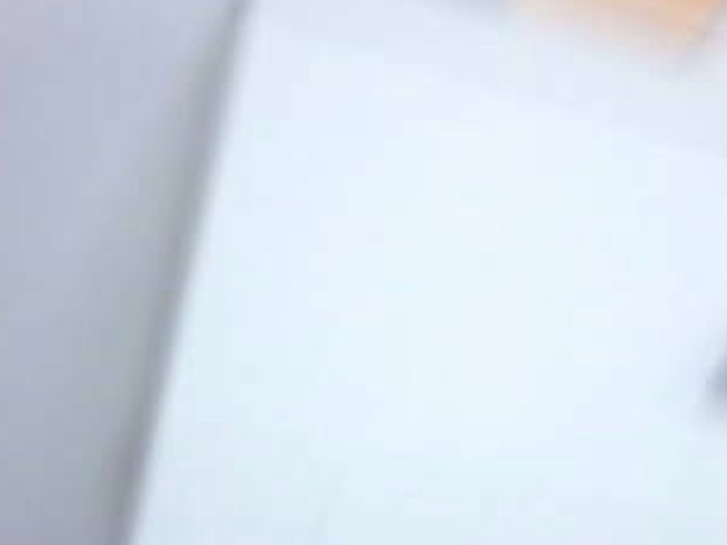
What is the direct line distance between the spot at (385, 178) and the spot at (511, 156)? Report lengths in inches. No need to be exact.
approximately 2 inches

Measure the spot at (397, 501) to the spot at (279, 491), straight line. Report lengths in inches. No need to be exact.
approximately 2 inches

What's the distance from my viewpoint to the spot at (511, 156)? Report lengths in inches. No need to be exact.
approximately 16 inches

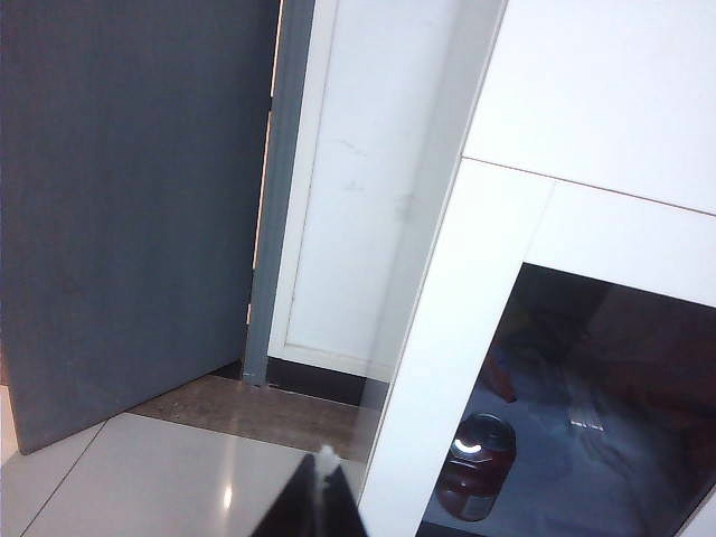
What is the direct line distance between the spot at (93, 495) and the spot at (226, 360)? Report lengths in inches. No need to be exact.
approximately 18 inches

Measure the spot at (198, 392) to the spot at (153, 283), straight line. Report lengths in inches. No need to be exact.
approximately 15 inches

What's the distance from my viewpoint to the spot at (74, 282)? Report lengths in inches. No need to be exact.
approximately 38 inches

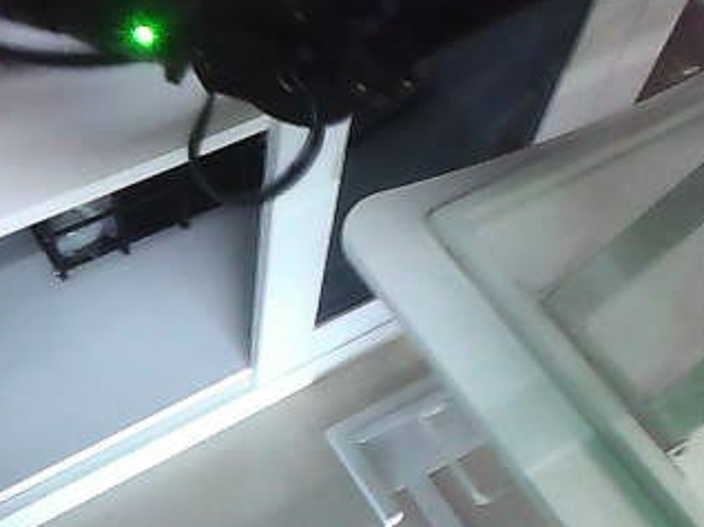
What is the direct line distance between the spot at (368, 375) and the spot at (514, 505)? Report lengths in inches. No need to be exact.
approximately 9 inches

Measure the spot at (359, 370) to the spot at (162, 136), straight line. Report lengths in inches. No need to be exact.
approximately 22 inches

What's the distance from my viewpoint to the spot at (479, 102)? Report lengths in inches. No need to be exact.
approximately 37 inches

